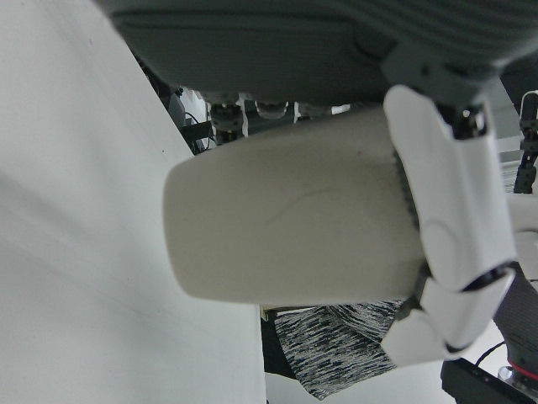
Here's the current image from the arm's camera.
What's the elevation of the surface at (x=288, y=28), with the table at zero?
25.5 cm.
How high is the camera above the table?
25.4 cm.
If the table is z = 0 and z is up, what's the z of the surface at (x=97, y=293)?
0.0 cm.
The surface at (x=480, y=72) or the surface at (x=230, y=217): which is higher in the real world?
The surface at (x=480, y=72).
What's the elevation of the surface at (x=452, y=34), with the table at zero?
27.9 cm.
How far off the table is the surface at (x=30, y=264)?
0.0 cm.
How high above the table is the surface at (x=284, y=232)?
24.4 cm.
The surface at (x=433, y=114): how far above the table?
27.8 cm.
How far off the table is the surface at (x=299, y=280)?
24.6 cm.
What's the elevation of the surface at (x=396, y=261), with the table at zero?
27.3 cm.
